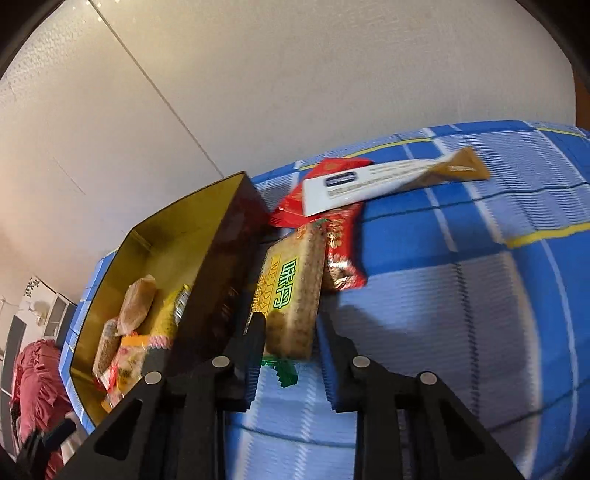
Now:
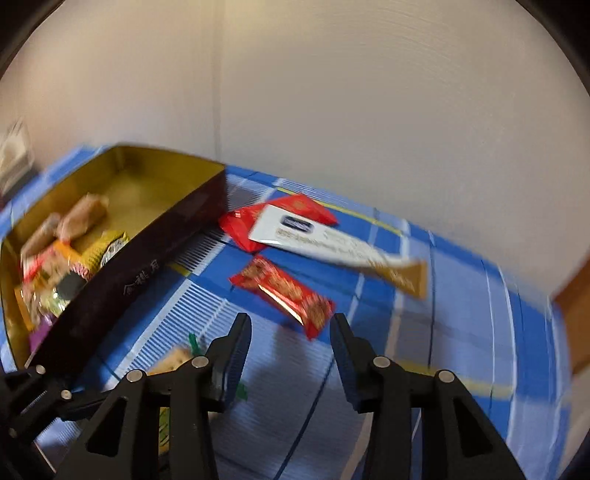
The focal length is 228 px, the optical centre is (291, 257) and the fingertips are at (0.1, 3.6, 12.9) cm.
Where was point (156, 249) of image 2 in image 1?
[224, 278]
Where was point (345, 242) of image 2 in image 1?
[393, 167]
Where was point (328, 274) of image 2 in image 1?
[399, 202]
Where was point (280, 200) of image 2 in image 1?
[310, 173]
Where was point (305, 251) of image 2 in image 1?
[365, 195]
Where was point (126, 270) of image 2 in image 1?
[205, 312]
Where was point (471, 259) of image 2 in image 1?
[498, 127]
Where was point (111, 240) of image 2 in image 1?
[175, 297]
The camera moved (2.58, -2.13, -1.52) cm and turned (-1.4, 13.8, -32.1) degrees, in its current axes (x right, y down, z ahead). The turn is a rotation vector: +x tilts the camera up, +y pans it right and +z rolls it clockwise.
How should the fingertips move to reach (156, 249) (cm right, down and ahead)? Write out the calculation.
Match in image 1: (224, 278)
Lens distortion: large, but it has little effect on this depth
Without the rotation = (224, 278) rotated by (1.4, -13.8, 32.1) degrees = (162, 215)
Disparity in y = 215 - 249 = -34 px
Pixels from centre = 215 - 257 = -42 px
Depth = (focal length * move down - pixels from centre * move ahead) / disparity = (228 * (-2.13) - (-42) * (-1.52)) / (-34) = (-485.64 - 63.84) / (-34) = -549.48 / (-34) = 16.2 cm
Right of the camera ≈ -11.0 cm
Down from the camera ≈ -0.7 cm
From the fingertips = (right, down, depth) - fingertips = (-11.0, -0.7, 16.2) - (0.1, 3.6, 12.9) = (-11.1, -4.3, 3.3) cm
Between the fingers? no
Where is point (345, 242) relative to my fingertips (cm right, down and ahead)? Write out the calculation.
Match in image 1: (393, 167)
Lens distortion: too large to triangulate
Estimated depth ≈ 20.7 cm
Right of the camera = (x - centre x) * depth / focal length = (345 - 291) * 20.7 / 228 = 4.9 cm
Down from the camera = (y - centre y) * depth / focal length = (242 - 257) * 20.7 / 228 = -1.4 cm
From the fingertips = (right, down, depth) - fingertips = (4.9, -1.4, 20.7) - (0.1, 3.6, 12.9) = (4.8, -5.0, 7.8) cm
Between the fingers? no
